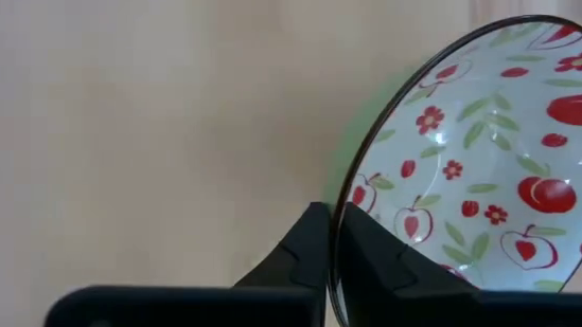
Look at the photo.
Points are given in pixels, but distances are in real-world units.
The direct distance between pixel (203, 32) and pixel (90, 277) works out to 14.5cm.
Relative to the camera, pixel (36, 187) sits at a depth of 17.5cm.
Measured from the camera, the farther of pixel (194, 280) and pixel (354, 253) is pixel (194, 280).
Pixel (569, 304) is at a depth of 3.4cm.
